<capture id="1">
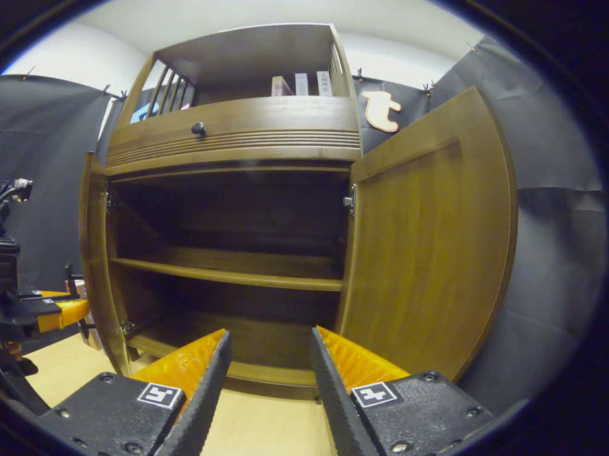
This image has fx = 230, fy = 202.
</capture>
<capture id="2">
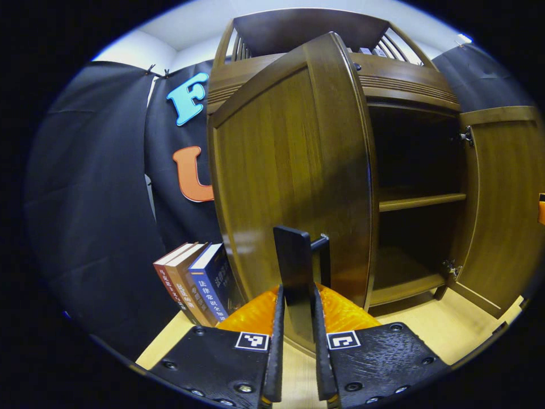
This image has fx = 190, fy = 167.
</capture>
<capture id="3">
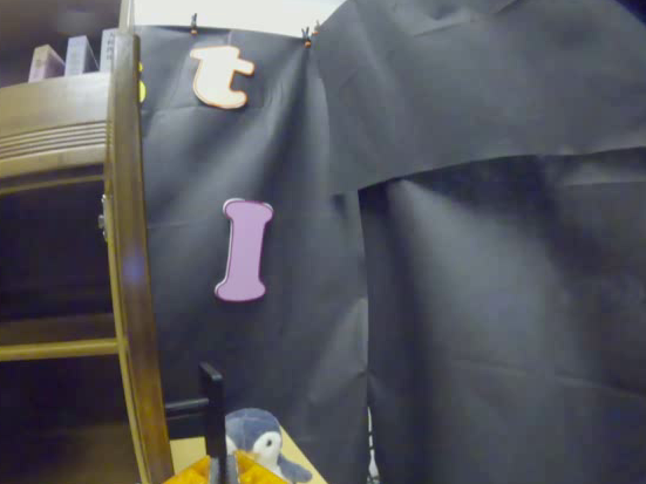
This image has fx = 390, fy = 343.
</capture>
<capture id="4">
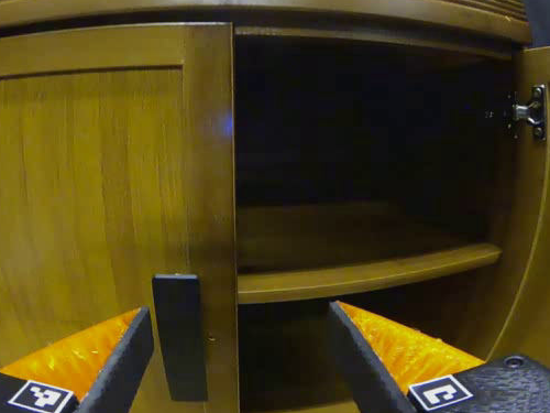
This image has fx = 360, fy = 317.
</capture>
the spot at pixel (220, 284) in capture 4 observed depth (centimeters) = 25.0
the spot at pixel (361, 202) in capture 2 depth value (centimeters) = 11.2
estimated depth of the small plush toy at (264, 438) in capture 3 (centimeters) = 45.5
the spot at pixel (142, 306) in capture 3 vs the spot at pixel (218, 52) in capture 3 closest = spot at pixel (142, 306) in capture 3
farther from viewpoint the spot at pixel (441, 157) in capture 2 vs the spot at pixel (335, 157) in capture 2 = spot at pixel (441, 157) in capture 2
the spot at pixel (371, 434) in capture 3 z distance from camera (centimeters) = 113.2
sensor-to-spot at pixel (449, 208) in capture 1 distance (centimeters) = 13.4
